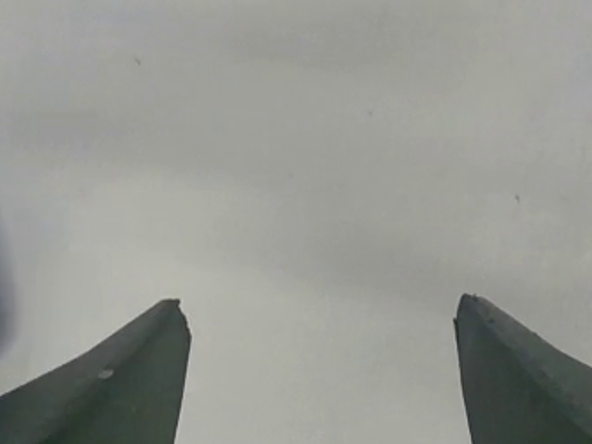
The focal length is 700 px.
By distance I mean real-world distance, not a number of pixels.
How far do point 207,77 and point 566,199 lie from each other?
0.23 m

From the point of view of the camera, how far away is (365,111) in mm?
405

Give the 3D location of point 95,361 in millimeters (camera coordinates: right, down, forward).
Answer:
(-31, 22, 108)

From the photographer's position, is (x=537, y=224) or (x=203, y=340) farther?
(x=203, y=340)

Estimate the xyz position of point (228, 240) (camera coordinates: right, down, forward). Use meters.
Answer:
(-0.042, 0.012, 0.436)

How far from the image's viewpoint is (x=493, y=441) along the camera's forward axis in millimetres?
115

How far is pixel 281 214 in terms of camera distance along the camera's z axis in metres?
0.42

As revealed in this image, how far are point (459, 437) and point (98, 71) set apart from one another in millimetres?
338

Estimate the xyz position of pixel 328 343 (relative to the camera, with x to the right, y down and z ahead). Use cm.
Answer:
(1.9, 7.1, 40.3)

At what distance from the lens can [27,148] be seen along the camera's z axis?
51.1 cm

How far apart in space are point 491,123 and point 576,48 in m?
0.06

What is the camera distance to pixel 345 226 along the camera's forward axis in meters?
0.40

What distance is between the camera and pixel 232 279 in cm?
43.2

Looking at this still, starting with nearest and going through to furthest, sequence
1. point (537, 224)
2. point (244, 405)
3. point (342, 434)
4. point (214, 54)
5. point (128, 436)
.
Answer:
point (128, 436) → point (537, 224) → point (342, 434) → point (244, 405) → point (214, 54)

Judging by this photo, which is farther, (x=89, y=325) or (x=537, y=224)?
(x=89, y=325)

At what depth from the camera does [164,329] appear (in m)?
0.13

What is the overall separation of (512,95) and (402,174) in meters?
0.07

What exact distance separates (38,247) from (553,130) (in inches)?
13.94

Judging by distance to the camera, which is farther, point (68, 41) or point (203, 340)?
point (68, 41)

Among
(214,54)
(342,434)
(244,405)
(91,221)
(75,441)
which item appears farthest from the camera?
(91,221)

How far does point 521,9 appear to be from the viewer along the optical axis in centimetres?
37.2

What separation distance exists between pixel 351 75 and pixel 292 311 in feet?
0.47

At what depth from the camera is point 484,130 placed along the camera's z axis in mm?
375
